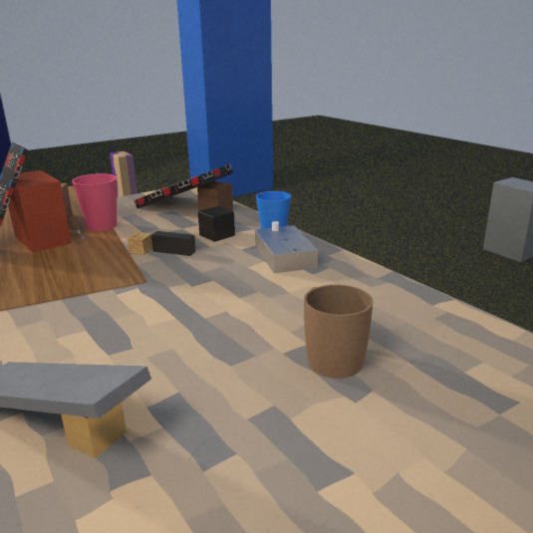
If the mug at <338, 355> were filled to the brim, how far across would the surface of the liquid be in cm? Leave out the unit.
7

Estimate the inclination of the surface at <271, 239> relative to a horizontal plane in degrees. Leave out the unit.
1

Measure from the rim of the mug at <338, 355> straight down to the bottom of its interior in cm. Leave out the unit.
8

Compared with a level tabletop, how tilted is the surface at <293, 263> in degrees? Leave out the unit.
90

